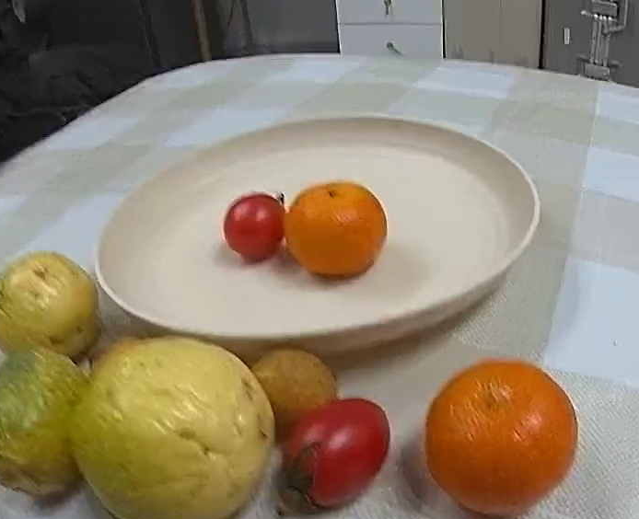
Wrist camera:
Work out how far the cream plate near x=180, y=246 is from the spot at pixel x=588, y=0. Round it. -> Approximately 255 cm
Find an orange and give the pixel. -> x=334, y=228
Find a small tomato. Give the pixel, then the depth in cm. -> x=254, y=225, 25 cm
What distance separates the brown fruit from the camera? Round it. -> Approximately 17 cm
